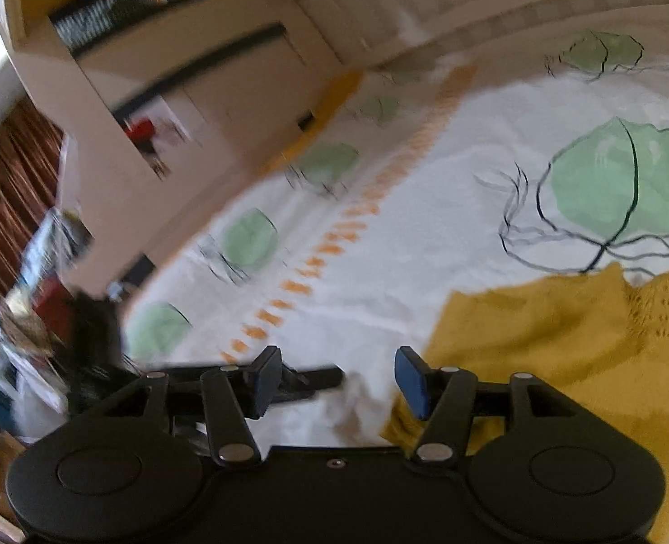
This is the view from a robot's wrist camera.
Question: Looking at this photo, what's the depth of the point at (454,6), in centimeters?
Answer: roughly 81.3 cm

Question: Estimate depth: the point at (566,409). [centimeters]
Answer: roughly 6.5 cm

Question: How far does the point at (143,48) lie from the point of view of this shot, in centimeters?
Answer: roughly 79.0 cm

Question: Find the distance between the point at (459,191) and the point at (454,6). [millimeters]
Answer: roughly 868 mm

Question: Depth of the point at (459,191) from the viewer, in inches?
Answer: roughly 18.6 in

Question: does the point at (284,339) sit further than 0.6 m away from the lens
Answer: no

